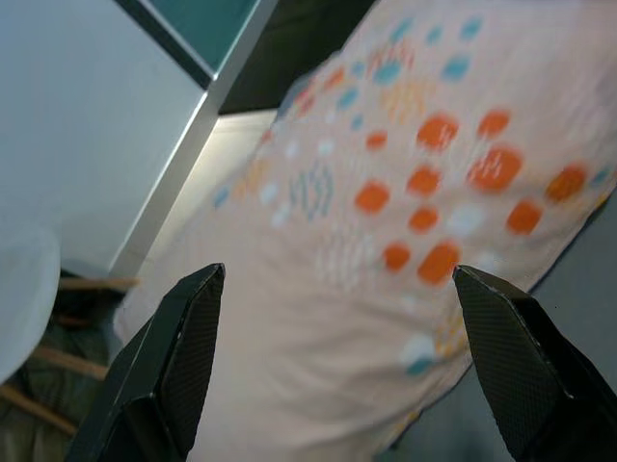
### how far between the surface at (267,431) and the surface at (488,200)
245 millimeters

### How far from the surface at (132,420) is the surface at (535,307)?
85 millimeters

### Find the distance between the surface at (512,175) and the camera.
277 millimeters

### what depth is the surface at (535,307) at
86 millimeters

### Please verify whether the lens is less than 200 millimeters from the surface at (132,420).
yes

### Tell me if the surface at (381,387) is beyond 600 millimeters from the camera.
no

